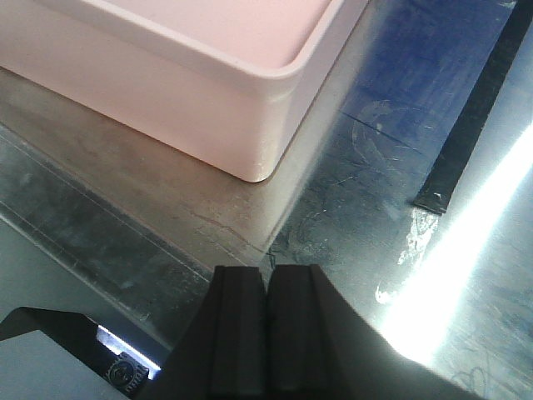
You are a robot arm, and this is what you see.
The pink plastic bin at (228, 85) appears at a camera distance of 15.0cm.
